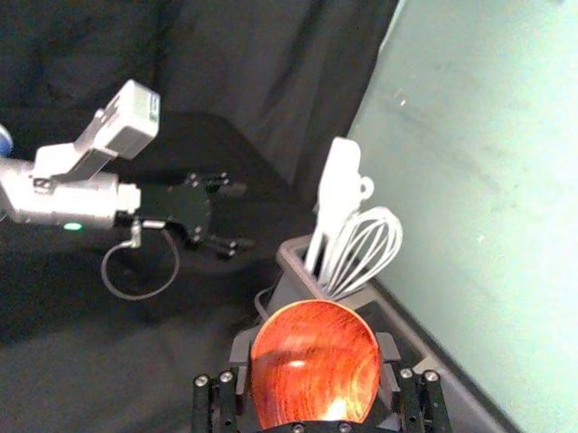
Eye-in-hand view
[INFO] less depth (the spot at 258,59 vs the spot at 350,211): The spot at 350,211
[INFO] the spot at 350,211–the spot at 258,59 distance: 24.4 inches
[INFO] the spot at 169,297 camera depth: 17.2 inches
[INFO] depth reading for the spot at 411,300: 35.6 inches
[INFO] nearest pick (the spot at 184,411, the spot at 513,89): The spot at 184,411
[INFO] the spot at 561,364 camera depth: 26.6 inches
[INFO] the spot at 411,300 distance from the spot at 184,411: 27.4 inches
